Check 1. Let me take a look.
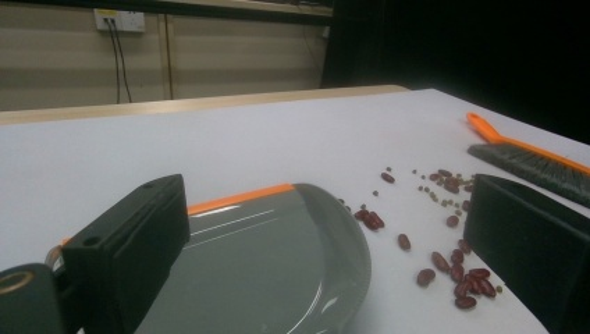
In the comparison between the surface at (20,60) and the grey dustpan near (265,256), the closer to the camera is the grey dustpan near (265,256).
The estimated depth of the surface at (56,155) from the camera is 28.0 cm.
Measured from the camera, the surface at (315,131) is 40.6 cm away.
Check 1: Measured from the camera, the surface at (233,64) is 153.2 cm away.
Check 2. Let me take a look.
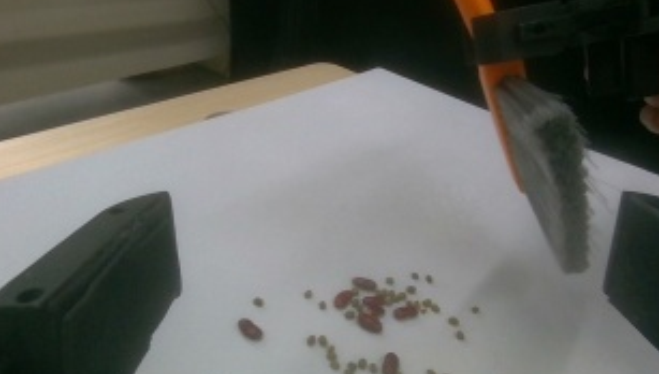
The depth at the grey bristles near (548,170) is 19.2 cm.
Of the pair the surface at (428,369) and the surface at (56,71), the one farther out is the surface at (56,71).
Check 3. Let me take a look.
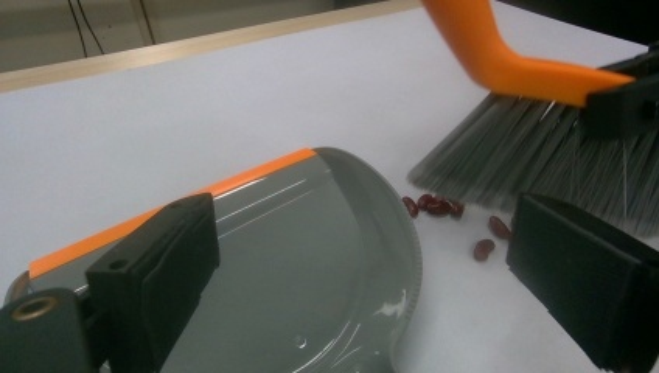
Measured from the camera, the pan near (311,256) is 18.8 cm away.
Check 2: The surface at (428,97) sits 59.0 cm from the camera.
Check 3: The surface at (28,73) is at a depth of 35.5 cm.
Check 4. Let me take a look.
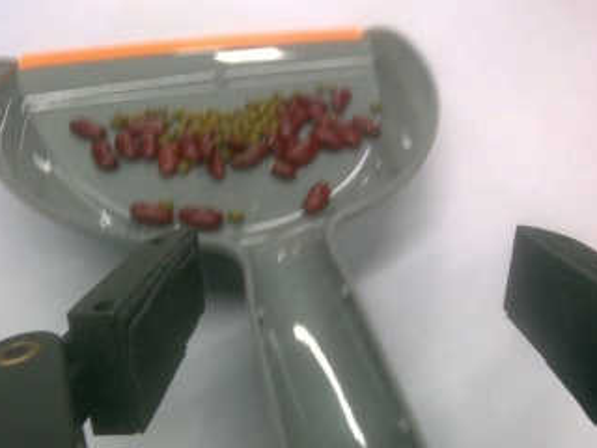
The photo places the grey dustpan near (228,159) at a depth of 17.4 cm.
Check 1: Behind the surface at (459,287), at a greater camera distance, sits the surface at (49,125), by 11.6 cm.
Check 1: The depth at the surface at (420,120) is 50.5 cm.
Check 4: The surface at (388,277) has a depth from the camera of 15.0 cm.
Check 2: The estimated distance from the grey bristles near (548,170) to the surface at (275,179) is 24.6 cm.
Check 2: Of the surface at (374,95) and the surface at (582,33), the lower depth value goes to the surface at (582,33).
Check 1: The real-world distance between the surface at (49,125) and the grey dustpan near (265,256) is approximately 29.0 cm.
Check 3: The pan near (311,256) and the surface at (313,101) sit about 16.9 cm from each other.
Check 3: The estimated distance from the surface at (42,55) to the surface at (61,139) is 113.6 cm.
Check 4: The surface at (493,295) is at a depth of 14.8 cm.
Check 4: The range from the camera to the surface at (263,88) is 20.3 cm.
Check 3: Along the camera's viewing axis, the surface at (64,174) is 22.4 cm out.
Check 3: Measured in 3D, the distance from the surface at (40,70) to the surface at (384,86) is 37.0 cm.
